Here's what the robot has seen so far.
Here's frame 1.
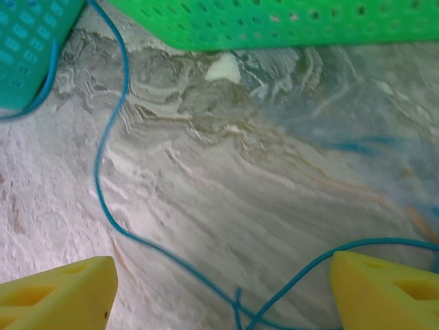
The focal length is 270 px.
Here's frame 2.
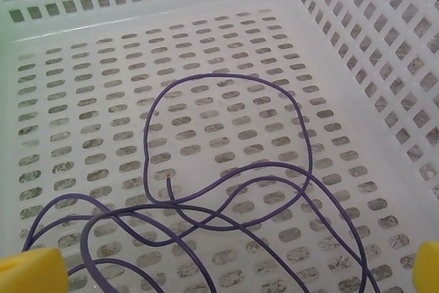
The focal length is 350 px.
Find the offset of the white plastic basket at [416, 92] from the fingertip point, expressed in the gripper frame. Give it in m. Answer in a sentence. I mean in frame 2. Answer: Reaching the white plastic basket at [416, 92] means the fingers travel 0.086 m right, 0.015 m up and 0.091 m forward.
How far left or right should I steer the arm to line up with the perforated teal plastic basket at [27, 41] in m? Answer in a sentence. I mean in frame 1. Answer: Relative to the jaws, the side-to-side position of the perforated teal plastic basket at [27, 41] is 0.138 m left.
